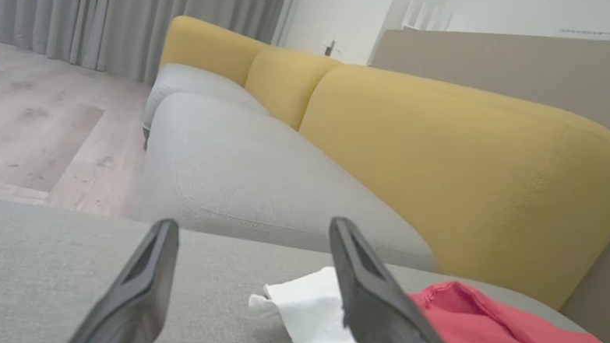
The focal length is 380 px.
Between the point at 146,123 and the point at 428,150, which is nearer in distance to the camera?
the point at 428,150

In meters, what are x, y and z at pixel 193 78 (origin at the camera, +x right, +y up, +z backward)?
(-0.580, 0.483, -1.958)

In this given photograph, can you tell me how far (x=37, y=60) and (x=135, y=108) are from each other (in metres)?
1.109

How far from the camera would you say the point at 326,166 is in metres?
1.077

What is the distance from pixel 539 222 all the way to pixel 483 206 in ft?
0.323

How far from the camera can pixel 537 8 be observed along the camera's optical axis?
1.549 meters

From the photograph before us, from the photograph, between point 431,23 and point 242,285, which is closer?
point 242,285

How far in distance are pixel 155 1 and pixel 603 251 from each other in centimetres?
340.2

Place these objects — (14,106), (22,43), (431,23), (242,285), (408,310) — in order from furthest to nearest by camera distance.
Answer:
(22,43), (431,23), (14,106), (242,285), (408,310)

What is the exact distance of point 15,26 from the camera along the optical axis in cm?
283.8

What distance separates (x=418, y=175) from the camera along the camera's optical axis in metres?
0.982

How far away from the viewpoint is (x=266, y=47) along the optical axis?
2.759 metres

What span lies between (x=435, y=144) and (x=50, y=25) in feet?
10.762

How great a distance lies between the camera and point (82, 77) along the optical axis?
8.733ft

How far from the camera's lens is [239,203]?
61.7cm

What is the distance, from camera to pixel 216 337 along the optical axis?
0.255 metres

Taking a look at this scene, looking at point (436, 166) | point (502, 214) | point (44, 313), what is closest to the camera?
point (44, 313)

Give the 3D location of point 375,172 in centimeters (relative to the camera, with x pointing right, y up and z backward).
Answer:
(19.9, -0.4, -114.4)

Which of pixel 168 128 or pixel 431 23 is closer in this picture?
pixel 168 128

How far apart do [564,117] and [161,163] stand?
0.796 metres

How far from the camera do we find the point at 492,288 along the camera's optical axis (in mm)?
630

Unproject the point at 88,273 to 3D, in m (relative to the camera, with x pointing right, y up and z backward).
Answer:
(-0.166, -0.078, -0.267)

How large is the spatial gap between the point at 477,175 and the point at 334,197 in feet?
0.998
